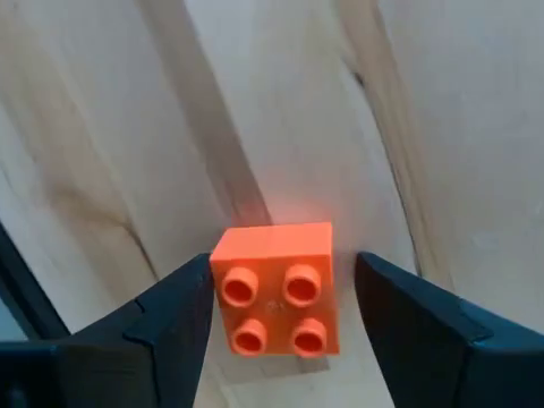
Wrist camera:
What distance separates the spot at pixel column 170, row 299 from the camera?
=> Roughly 0.074 m.
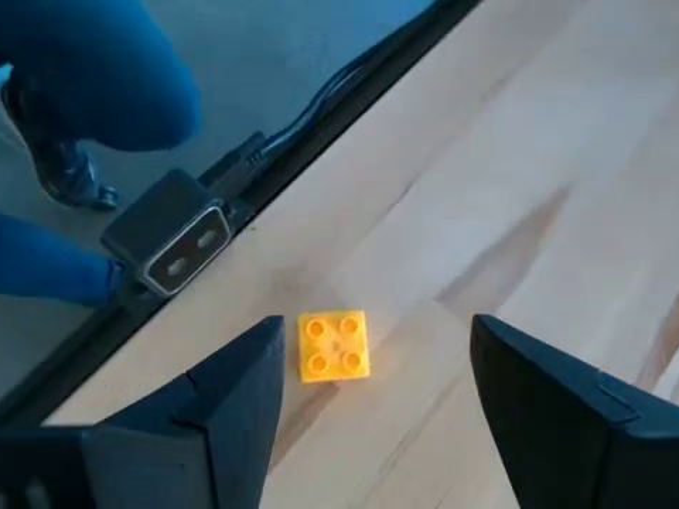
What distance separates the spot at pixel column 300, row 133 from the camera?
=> Roughly 0.262 m.
